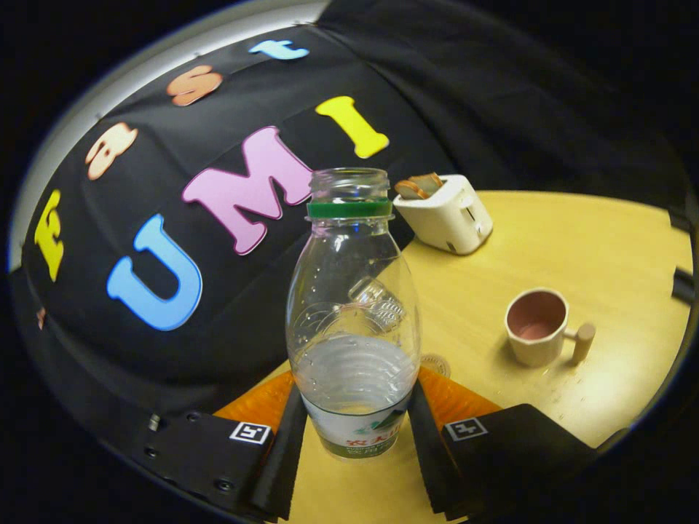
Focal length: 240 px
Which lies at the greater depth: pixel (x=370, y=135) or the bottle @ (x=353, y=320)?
pixel (x=370, y=135)
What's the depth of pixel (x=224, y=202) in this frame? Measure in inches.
about 23.3 inches
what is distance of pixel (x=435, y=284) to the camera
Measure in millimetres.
about 525 millimetres
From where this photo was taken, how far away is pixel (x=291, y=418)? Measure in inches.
about 3.2 inches
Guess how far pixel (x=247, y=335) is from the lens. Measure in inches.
about 25.1 inches
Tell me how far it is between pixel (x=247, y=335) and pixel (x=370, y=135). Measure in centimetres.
about 87.6 centimetres
